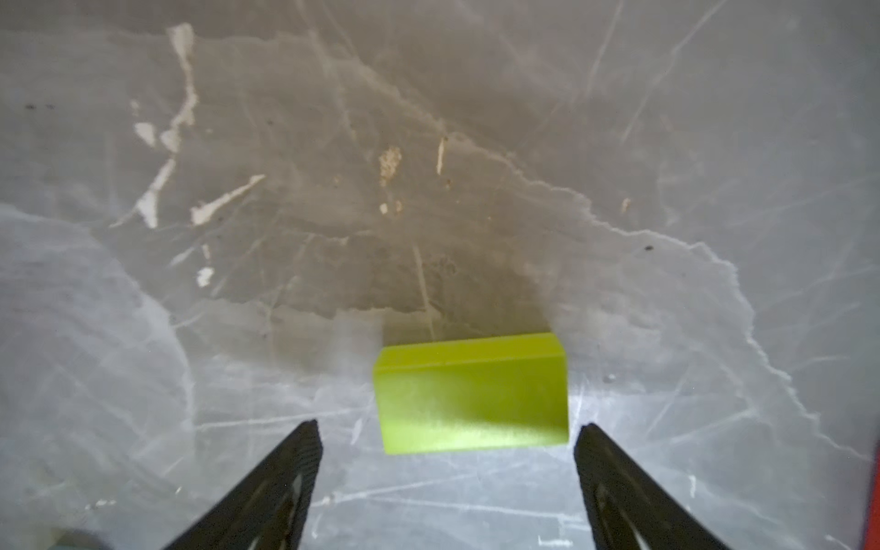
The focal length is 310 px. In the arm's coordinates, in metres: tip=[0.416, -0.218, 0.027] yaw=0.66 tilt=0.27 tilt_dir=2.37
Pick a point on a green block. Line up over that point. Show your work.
Green block: at (471, 395)
Going straight down, the gripper lands at: (442, 430)
Error right in the picture ≈ 0.009 m
Error up in the picture ≈ 0.012 m
Picture right, in the arm's axes = (cos(yaw), sin(yaw)) = (cos(0.66), sin(0.66)) = (0.790, 0.613)
Picture up, in the arm's axes = (-sin(yaw), cos(yaw)) = (-0.613, 0.790)
Move = error right * picture right + error up * picture up = 0.009 * (0.790, 0.613) + 0.012 * (-0.613, 0.790) = (0.000, 0.015) m
Target = tip + move = (0.416, -0.218) + (0.000, 0.015) = (0.416, -0.203) m
Distance to move = sqrt(0.000^2 + 0.015^2) = 0.015 m
Lined up before the move (within 0.02 m)? 0.015 < 0.02, so yes
